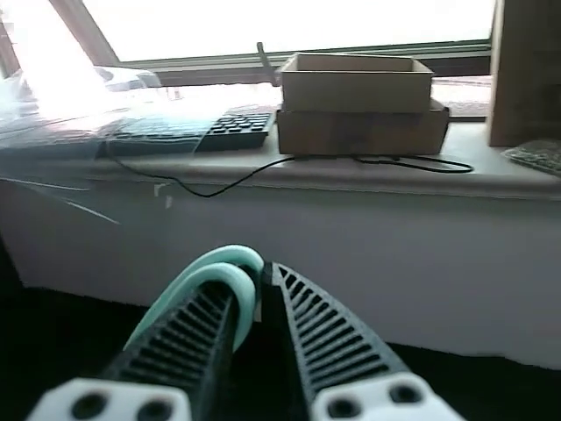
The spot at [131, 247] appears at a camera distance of 60.2 cm.
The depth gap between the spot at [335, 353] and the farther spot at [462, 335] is 42.2 cm.
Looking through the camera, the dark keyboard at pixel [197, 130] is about 49.5 cm away.
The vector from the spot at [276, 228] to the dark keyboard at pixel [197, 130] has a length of 15.8 cm.
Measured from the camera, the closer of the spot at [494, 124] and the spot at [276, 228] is the spot at [494, 124].
